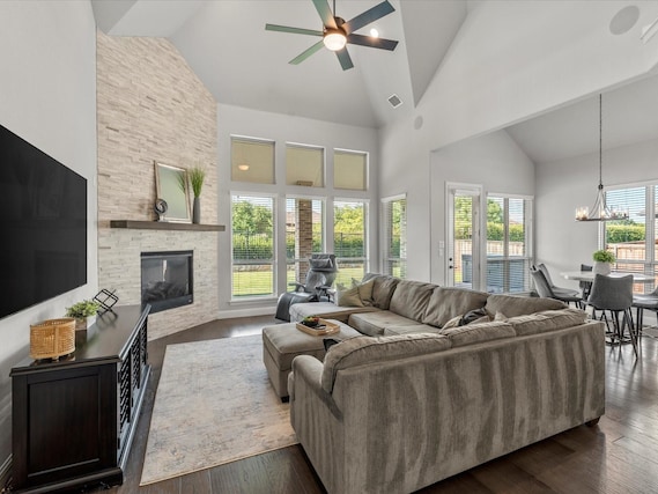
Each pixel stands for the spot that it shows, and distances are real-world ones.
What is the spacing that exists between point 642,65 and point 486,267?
4.05 metres

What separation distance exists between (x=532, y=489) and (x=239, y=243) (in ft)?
18.0

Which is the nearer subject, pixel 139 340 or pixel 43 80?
pixel 43 80

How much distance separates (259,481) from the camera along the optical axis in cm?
199

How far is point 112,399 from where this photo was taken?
2.07 m

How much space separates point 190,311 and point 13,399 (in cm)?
376

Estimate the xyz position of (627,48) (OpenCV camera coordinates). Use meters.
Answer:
(2.86, -1.90, 3.19)

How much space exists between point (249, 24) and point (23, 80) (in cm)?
401

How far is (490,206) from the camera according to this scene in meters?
6.74

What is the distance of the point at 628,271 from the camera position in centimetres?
568

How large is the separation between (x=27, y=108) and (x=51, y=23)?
0.90m

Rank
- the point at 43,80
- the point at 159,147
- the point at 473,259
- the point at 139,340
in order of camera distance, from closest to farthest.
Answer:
the point at 43,80 < the point at 139,340 < the point at 159,147 < the point at 473,259

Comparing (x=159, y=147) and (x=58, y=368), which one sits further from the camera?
(x=159, y=147)

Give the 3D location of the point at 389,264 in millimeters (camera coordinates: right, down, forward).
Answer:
(1294, 370, 7313)

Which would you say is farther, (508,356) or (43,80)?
(43,80)

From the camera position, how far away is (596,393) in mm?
2380

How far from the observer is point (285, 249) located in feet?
21.9

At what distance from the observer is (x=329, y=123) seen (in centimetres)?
702

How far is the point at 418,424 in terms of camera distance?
67.1 inches

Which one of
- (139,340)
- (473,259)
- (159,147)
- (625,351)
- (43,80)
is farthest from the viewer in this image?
(473,259)

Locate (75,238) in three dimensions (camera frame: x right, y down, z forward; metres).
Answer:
(-2.14, -0.07, 3.02)

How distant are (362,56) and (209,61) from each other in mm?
2638

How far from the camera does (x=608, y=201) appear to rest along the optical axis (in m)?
6.01
